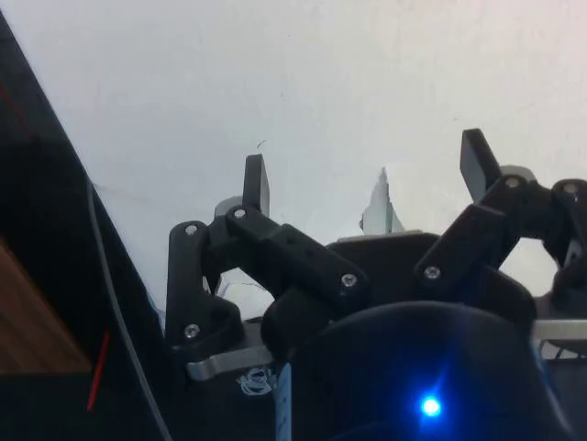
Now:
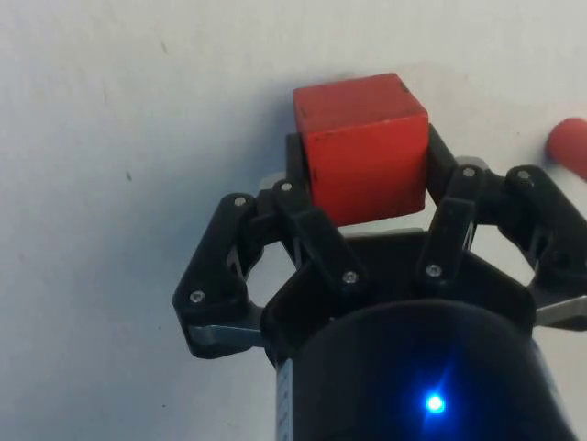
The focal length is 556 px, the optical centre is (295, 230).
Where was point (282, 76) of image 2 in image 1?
out of view
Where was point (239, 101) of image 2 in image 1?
out of view
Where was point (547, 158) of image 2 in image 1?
out of view
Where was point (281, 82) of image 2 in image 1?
out of view
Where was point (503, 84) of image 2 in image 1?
out of view
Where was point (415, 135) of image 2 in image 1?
out of view
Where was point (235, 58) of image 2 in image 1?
out of view
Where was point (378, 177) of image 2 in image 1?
out of view
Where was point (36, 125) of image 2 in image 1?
out of view
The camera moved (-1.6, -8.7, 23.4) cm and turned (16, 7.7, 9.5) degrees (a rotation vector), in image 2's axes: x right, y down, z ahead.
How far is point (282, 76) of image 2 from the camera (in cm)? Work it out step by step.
Match in image 1: out of view, so can't triangulate
Depth by eye: about 27.9 cm
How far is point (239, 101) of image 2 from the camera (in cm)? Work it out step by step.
Match in image 1: out of view, so can't triangulate
Depth by eye: about 28.1 cm
